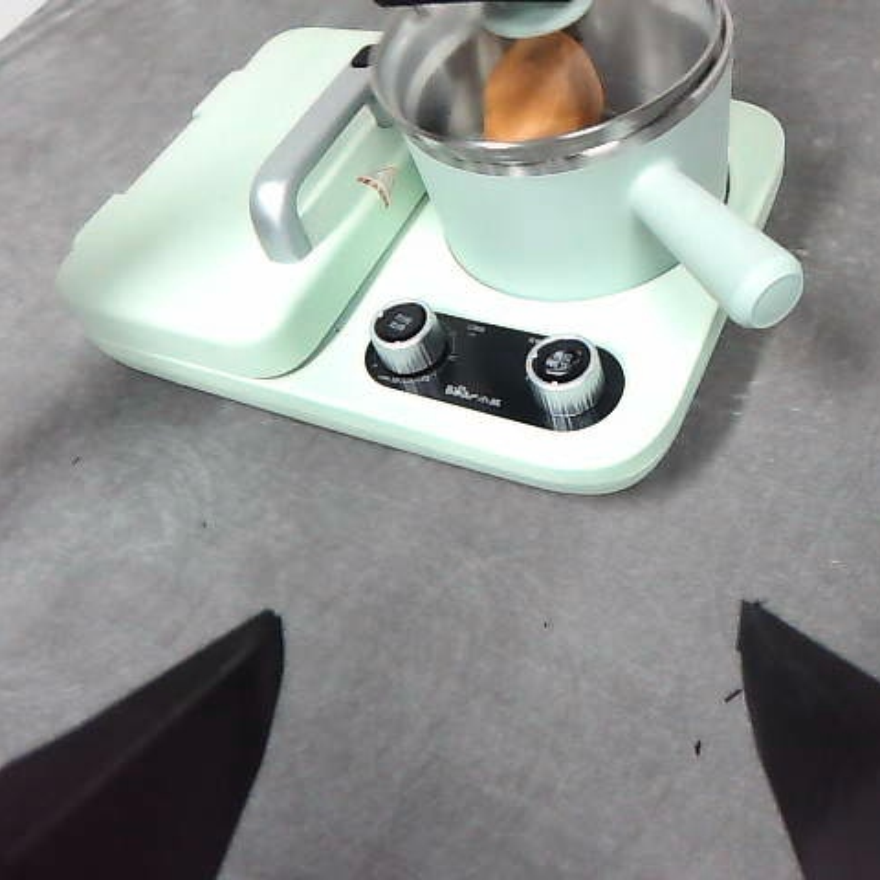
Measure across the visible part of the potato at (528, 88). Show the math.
Physical span ≈ 5.2 cm
Endpoints: (485, 96), (597, 77)
Span in the image = sqrt((597 - 485)^2 + (96 - 77)^2) = 114 px
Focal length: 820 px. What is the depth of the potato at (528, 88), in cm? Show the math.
Distance = focal length * physical span / span in the image = 820 * 5.2 / 114 = 37.4 cm
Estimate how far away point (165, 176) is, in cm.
48.5
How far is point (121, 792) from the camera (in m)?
0.081
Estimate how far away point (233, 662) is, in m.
0.103
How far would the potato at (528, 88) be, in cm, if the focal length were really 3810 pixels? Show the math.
Distance = focal length * physical span / span in the image = 3810 * 5.2 / 114 = 173.8 cm
